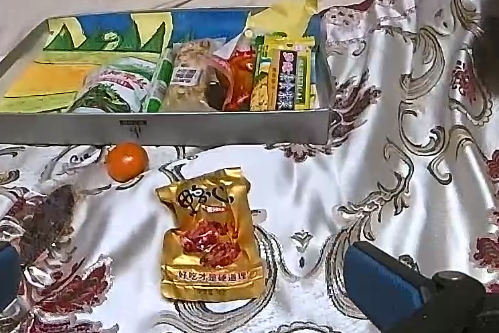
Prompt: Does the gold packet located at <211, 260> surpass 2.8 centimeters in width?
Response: yes

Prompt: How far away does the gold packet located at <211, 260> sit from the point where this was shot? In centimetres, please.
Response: I'd estimate 30.3 centimeters.

